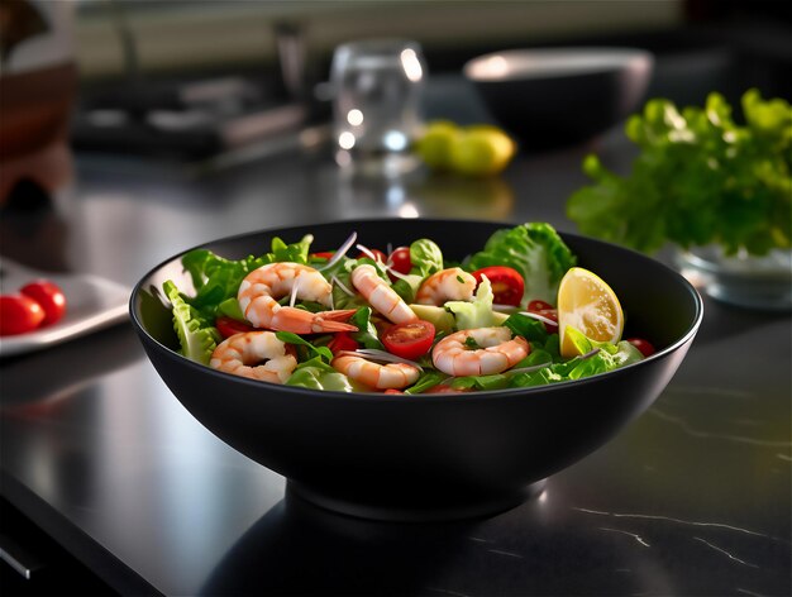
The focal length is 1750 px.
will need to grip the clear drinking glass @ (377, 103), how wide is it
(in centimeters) Roughly 7.2 centimeters
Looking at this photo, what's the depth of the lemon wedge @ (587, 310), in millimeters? Roughly 817 millimeters
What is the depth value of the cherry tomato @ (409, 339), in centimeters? Roughly 79.3 centimeters
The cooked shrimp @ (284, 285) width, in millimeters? Roughly 32 millimeters
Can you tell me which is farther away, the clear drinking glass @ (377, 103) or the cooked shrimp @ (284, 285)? The clear drinking glass
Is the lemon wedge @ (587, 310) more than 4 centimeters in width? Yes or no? No
